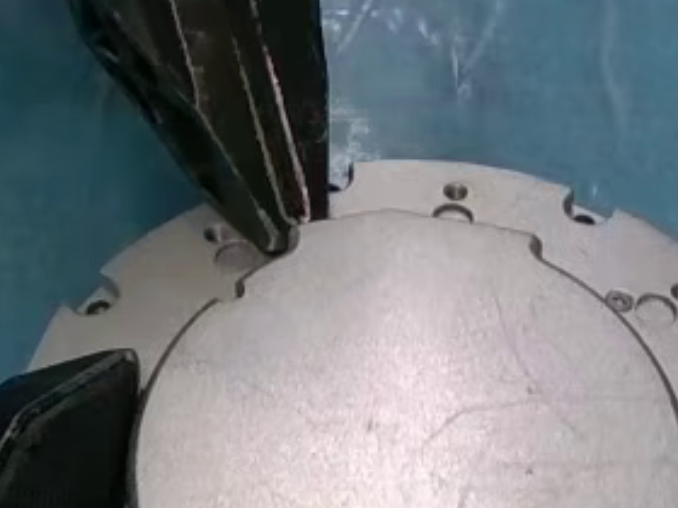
Operator: Tell me the distance between the camera and the smooth grey notched plate at pixel [420, 468].
Robot: ~9 centimetres.
Operator: Tell me the distance between the camera and the point at [400, 64].
Robot: ~19 centimetres.
Operator: Tell me the distance between the camera and the point at [253, 368].
Robot: ~10 centimetres.
Operator: Tell me the distance between the camera and the point at [112, 52].
Robot: ~12 centimetres.
Operator: Tell me the distance between the camera and the point at [306, 30].
Robot: ~12 centimetres.
